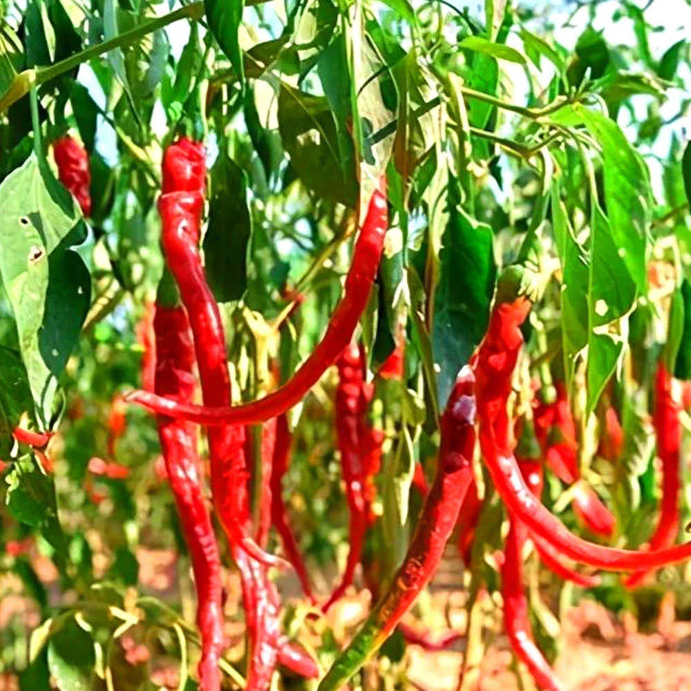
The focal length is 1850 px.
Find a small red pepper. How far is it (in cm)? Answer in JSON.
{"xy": [74, 170], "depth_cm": 92.6}
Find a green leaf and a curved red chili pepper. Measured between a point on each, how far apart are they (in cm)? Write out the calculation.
Green leaf: pixel (461, 291), depth ≈ 73.8 cm
Curved red chili pepper: pixel (206, 335), depth ≈ 83.2 cm
Offset in the image plane ≈ 11.0 cm
Depth offset = 83.2 − 73.8 = 9.4 cm
Distance = √(offset in the image plane² + depth offset²) = √(11.0² + 9.4²) = 14.5 cm
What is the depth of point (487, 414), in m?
0.800
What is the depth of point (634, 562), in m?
0.803
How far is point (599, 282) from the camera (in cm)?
73.1
